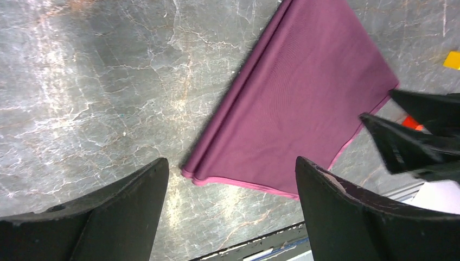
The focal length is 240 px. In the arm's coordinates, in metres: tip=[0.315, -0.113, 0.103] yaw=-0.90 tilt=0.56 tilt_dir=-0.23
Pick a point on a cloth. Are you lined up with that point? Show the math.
Cloth: at (315, 79)
Spot straight below the gripper: (186, 104)
Error right in the image ≈ 0.161 m
Error up in the image ≈ 0.000 m
Image right, in the arm's axes = (cos(yaw), sin(yaw)) = (cos(-0.90), sin(-0.90)) = (0.622, -0.783)
Image up, in the arm's axes = (-sin(yaw), cos(yaw)) = (0.783, 0.622)
Move = error right * image right + error up * image up = 0.161 * (0.622, -0.783) + 0.000 * (0.783, 0.622) = (0.100, -0.126) m
Goal = tip + move = (0.315, -0.113) + (0.100, -0.126) = (0.415, -0.239) m
Length of the move = sqrt(0.100^2 + (-0.126)^2) = 0.161 m
Lined up (within 0.02 m)? 0.161 >= 0.02, so no
